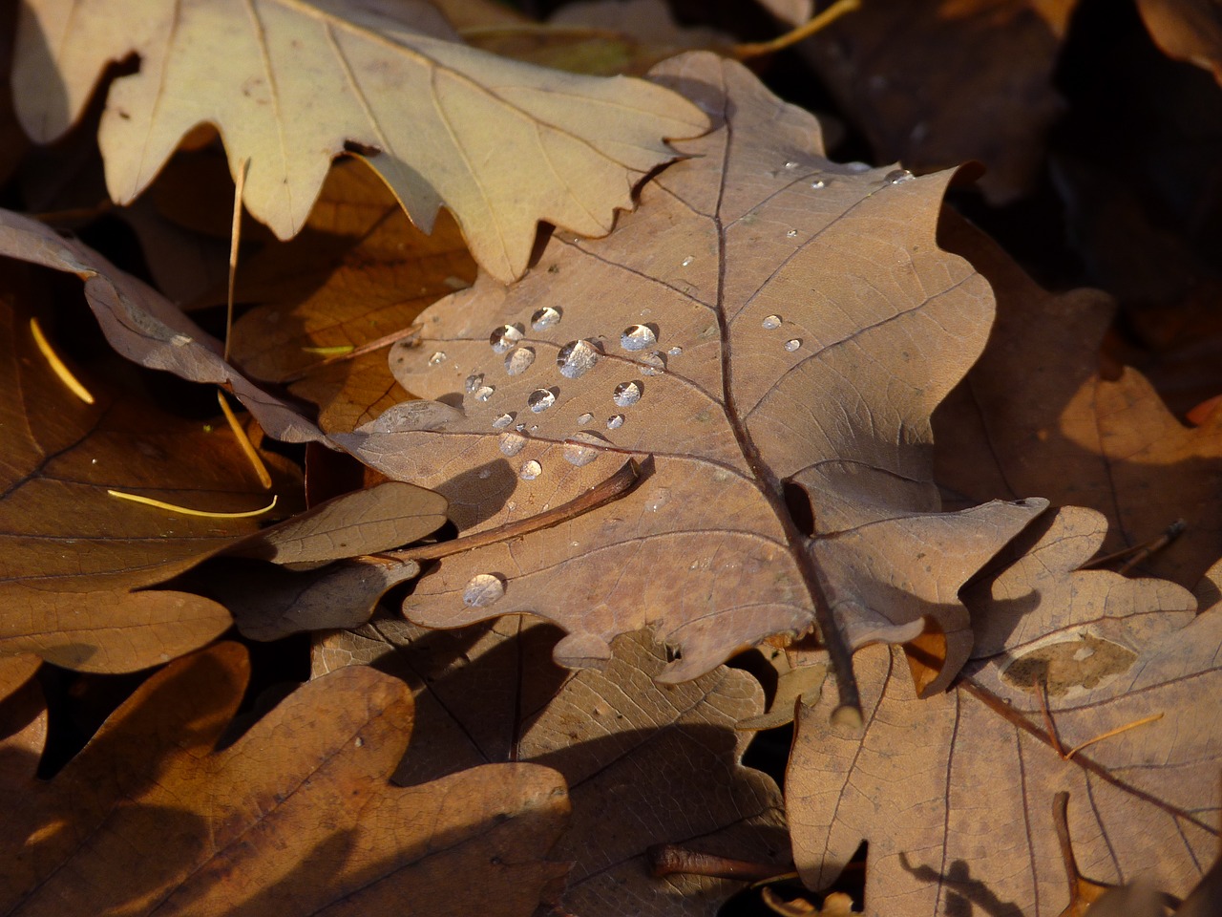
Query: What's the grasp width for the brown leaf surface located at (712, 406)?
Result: 0.079 m.
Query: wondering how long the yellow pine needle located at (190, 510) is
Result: 0.021 m.
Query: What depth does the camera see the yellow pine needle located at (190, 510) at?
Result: 0.166 m.
